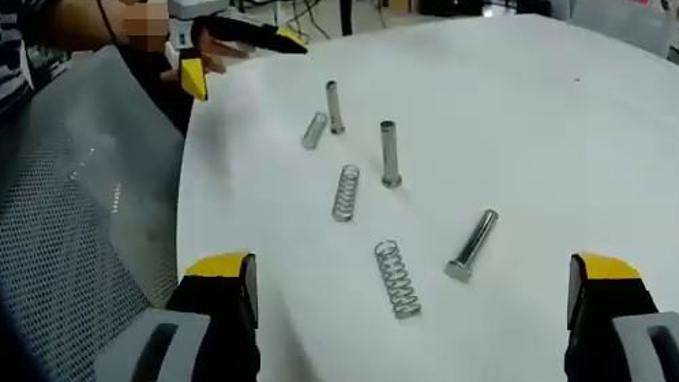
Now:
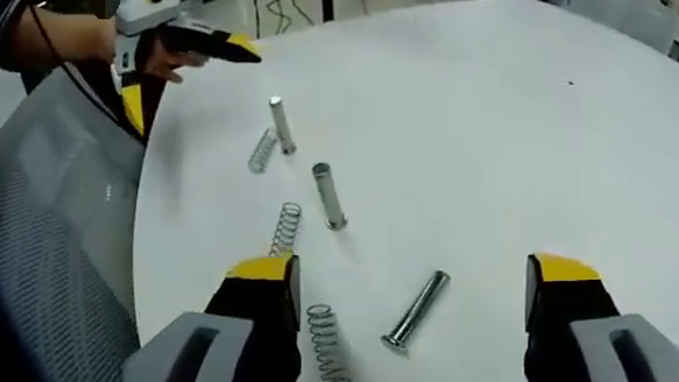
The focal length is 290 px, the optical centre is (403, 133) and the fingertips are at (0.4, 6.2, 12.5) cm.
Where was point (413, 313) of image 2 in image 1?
[473, 240]
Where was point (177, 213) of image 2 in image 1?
[226, 188]
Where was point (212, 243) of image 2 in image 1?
[267, 212]
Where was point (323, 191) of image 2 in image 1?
[386, 148]
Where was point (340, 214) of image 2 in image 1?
[396, 174]
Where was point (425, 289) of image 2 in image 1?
[480, 223]
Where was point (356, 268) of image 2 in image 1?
[415, 213]
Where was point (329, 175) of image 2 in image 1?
[393, 131]
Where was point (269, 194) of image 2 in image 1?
[324, 164]
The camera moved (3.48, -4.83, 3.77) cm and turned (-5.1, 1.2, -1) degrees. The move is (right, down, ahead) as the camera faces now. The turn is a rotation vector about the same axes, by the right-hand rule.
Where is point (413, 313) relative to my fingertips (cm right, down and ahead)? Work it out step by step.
Match in image 1: (473, 240)
Lens distortion: too large to triangulate
Depth ≈ 14.6 cm
Right of the camera ≈ 0.6 cm
Down from the camera ≈ 10.5 cm
From the fingertips = (right, down, depth) − fingertips = (0.6, 10.5, 14.6) − (0.4, 6.2, 12.5) = (0.2, 4.3, 2.1) cm
Is that point where the fingertips would close? no
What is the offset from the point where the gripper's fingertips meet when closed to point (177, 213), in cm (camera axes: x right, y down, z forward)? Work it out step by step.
Match in image 1: (226, 188)
Lens distortion: too large to triangulate
Depth ≈ 20.1 cm
Right of the camera ≈ -20.9 cm
Down from the camera ≈ 7.4 cm
From the fingertips = (right, down, depth) − fingertips = (-20.9, 7.4, 20.1) − (0.4, 6.2, 12.5) = (-21.3, 1.2, 7.6) cm
Is that point where the fingertips would close? no
